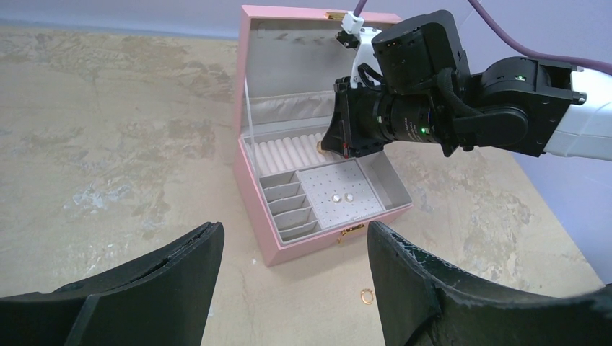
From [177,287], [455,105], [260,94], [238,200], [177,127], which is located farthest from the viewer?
[177,127]

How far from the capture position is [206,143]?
513 mm

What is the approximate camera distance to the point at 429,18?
10.25 inches

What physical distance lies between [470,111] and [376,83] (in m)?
0.145

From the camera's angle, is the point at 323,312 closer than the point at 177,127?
Yes

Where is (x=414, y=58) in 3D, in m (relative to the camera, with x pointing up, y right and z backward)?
(0.103, 0.091, -0.270)

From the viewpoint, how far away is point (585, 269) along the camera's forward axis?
0.644 meters

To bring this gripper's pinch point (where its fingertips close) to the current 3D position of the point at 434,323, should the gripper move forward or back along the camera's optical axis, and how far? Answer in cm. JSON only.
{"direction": "back", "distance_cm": 7.7}

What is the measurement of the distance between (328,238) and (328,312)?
0.344ft

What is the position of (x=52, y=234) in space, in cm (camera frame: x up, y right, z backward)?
(-7.2, -31.6, -37.5)

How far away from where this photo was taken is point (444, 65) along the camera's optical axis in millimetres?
268

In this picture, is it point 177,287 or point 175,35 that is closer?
point 177,287

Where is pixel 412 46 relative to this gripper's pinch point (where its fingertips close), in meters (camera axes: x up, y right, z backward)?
(0.136, 0.095, -0.117)

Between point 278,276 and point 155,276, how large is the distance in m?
0.372

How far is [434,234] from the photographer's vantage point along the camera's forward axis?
0.564 metres

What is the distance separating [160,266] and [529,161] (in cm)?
88.9

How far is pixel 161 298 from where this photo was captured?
86 millimetres

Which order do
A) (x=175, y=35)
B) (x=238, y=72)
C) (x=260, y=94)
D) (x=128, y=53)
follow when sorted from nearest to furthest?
(x=238, y=72), (x=260, y=94), (x=128, y=53), (x=175, y=35)

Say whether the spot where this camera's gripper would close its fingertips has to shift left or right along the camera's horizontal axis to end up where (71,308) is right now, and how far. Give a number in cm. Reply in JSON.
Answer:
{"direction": "left", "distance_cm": 3.4}

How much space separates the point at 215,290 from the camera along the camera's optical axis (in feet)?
1.318

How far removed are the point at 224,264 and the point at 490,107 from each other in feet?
1.185

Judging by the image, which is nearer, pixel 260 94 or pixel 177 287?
pixel 177 287

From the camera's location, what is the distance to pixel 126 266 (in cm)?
8.9

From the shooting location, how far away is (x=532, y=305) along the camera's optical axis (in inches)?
1.65

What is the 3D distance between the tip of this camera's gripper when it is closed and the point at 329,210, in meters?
0.285

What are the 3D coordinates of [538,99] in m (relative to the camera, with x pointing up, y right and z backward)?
(0.059, 0.176, -0.236)

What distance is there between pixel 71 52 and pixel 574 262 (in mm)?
1047
